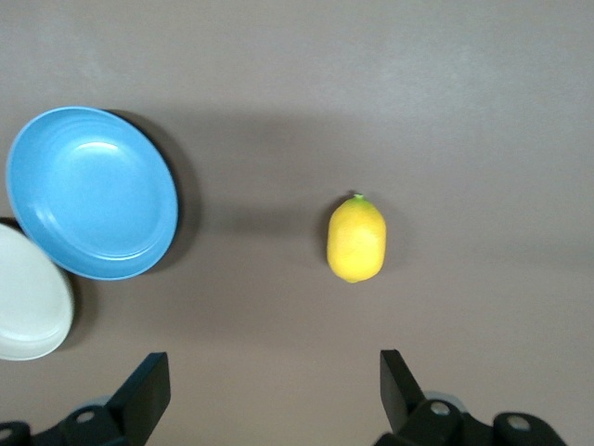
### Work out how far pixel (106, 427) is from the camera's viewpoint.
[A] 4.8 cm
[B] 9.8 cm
B

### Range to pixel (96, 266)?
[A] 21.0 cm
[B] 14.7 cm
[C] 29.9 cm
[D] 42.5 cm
D

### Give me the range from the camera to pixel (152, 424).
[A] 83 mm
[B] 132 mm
B

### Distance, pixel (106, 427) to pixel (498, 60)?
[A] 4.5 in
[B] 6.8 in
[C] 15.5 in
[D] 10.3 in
C

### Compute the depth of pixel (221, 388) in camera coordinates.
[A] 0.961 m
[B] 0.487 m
B

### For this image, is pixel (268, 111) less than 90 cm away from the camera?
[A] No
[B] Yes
B

